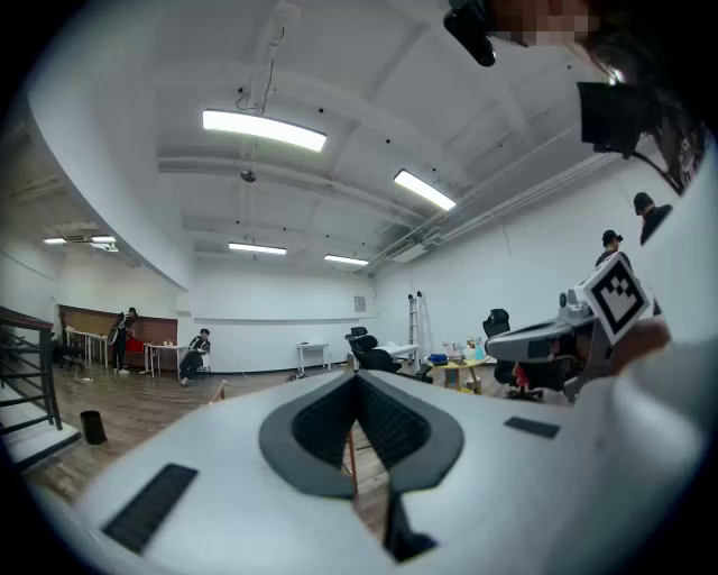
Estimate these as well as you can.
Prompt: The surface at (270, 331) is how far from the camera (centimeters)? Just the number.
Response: 433.1

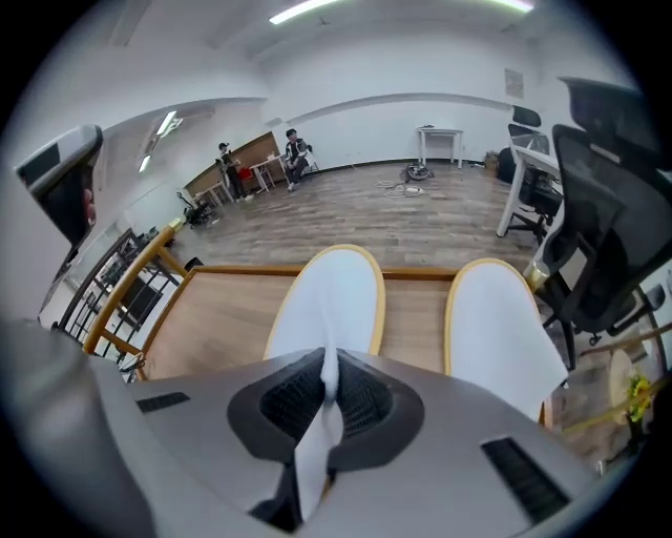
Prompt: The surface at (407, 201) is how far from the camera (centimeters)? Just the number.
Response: 169.9

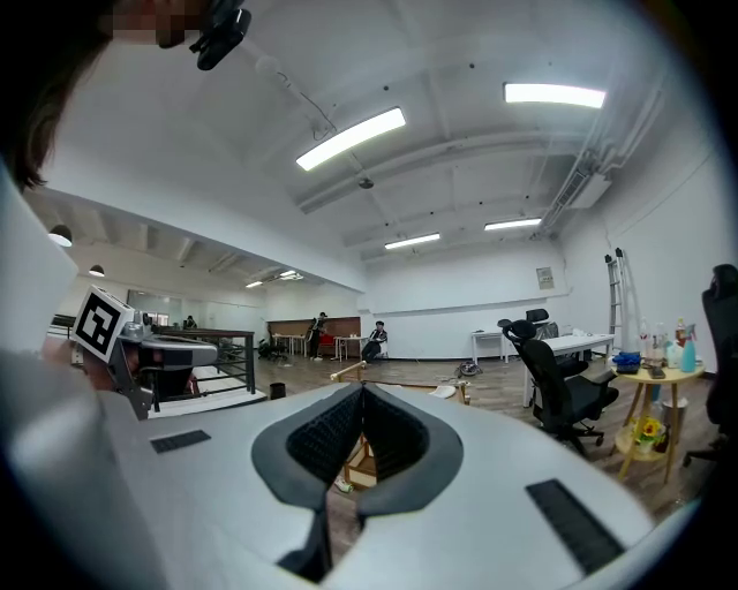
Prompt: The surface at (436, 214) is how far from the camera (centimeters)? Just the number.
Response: 349.7

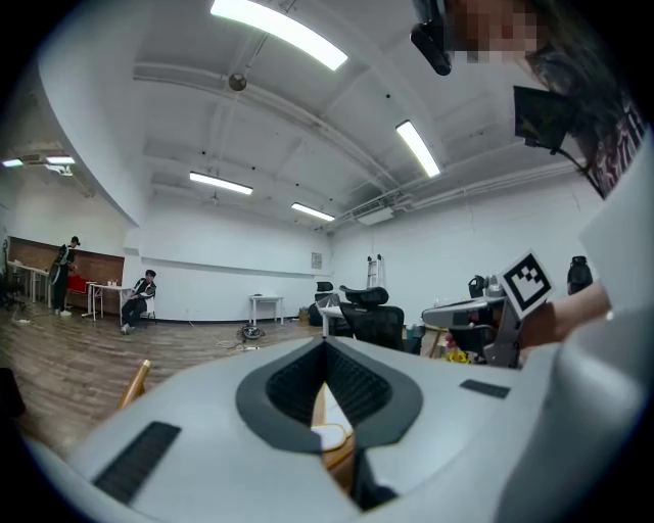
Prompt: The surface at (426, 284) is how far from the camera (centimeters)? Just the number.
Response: 317.6

